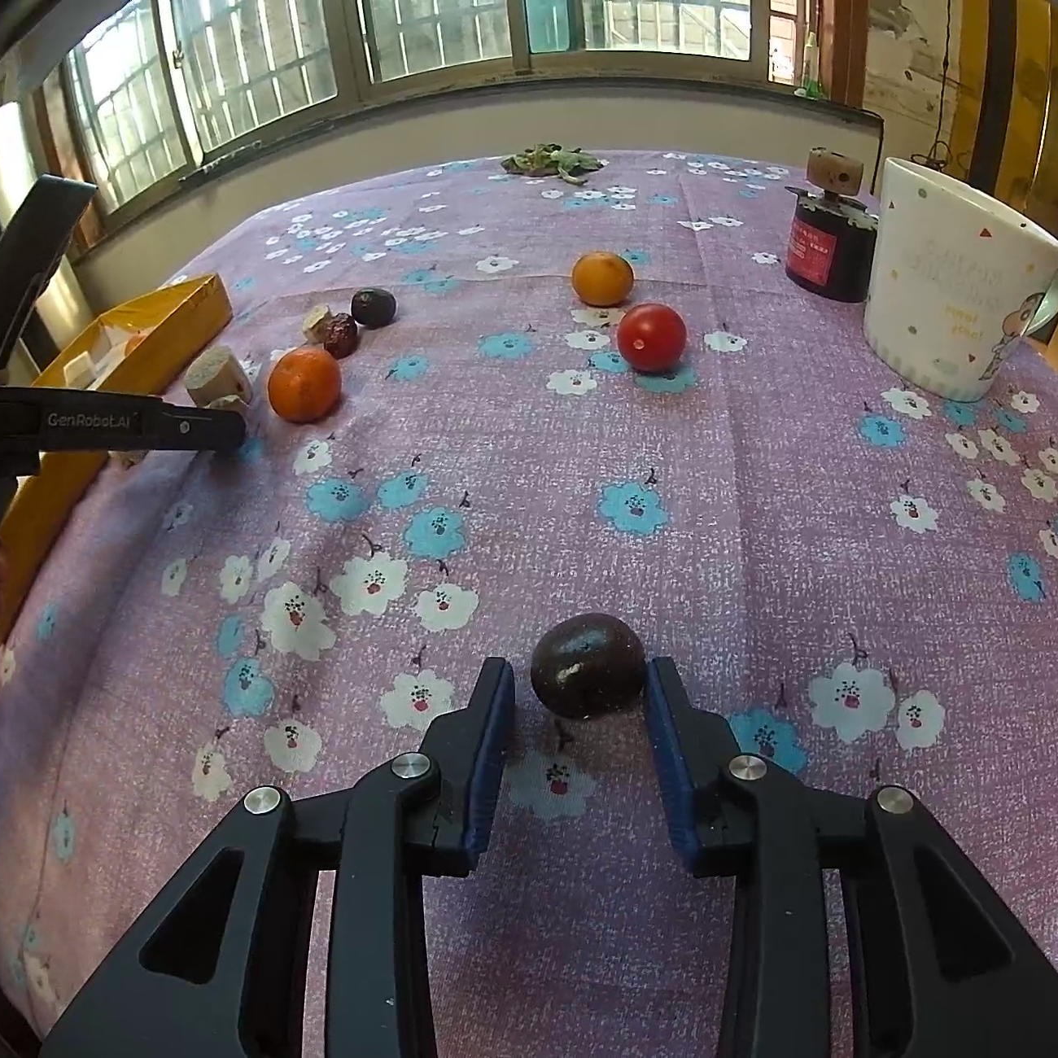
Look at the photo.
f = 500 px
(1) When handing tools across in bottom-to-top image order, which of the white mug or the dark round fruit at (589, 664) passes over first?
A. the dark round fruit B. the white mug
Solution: A. the dark round fruit
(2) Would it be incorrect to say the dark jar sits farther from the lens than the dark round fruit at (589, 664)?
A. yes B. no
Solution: B. no
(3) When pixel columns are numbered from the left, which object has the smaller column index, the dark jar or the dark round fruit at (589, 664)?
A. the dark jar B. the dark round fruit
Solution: B. the dark round fruit
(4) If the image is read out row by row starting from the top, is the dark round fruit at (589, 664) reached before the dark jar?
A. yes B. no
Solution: B. no
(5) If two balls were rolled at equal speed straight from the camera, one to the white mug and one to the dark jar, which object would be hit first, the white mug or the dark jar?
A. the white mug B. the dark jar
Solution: A. the white mug
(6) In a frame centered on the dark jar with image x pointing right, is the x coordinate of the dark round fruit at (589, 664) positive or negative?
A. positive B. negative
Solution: B. negative
